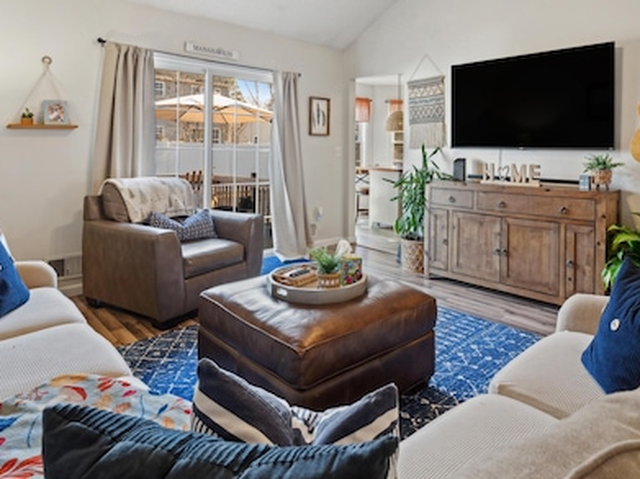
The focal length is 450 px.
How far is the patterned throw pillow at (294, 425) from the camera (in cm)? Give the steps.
Opposite edges: (192, 398), (399, 426)
Physical size ≈ 36.0 cm
Apparent size = √((399 − 192)² + (426 − 398)²) = 209 px
Distance from the camera = focal length × physical size / apparent size = 450 × 36.0 / 209 = 77.5 cm
